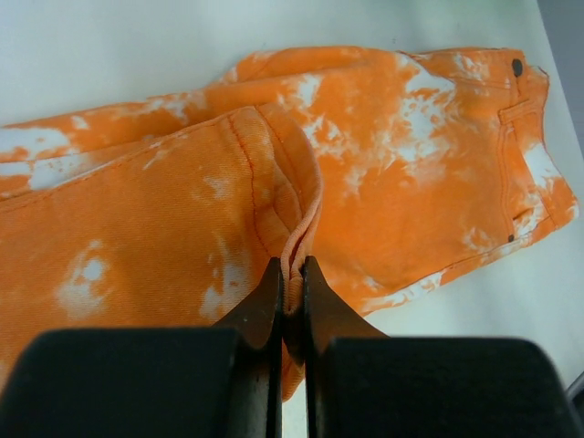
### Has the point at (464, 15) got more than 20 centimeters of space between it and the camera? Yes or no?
yes

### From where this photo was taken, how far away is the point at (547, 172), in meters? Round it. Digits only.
0.39

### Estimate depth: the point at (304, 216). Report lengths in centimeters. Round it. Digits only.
14

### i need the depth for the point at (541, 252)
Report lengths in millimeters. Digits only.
415

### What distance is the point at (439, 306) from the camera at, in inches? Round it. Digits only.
13

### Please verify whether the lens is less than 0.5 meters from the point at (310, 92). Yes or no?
yes

